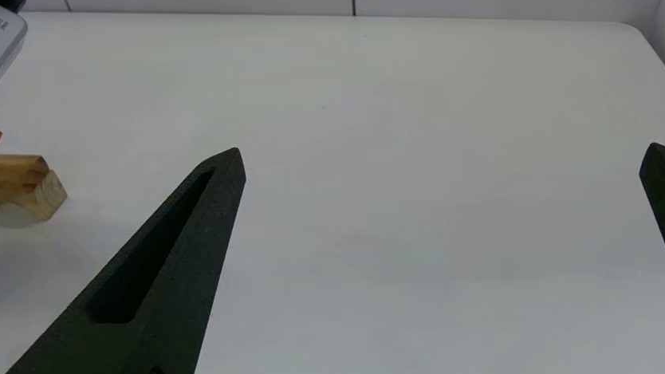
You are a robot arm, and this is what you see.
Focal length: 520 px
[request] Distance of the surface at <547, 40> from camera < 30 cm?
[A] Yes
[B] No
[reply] B
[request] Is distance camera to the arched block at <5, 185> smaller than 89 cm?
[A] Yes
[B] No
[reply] A
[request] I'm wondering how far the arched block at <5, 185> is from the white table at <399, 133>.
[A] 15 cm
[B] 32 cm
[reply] B
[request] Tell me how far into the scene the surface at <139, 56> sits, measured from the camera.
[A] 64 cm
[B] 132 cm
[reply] A
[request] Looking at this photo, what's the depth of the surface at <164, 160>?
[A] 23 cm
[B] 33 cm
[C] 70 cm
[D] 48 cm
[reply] D
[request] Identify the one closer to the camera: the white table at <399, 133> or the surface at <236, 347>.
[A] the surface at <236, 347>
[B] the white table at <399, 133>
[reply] A
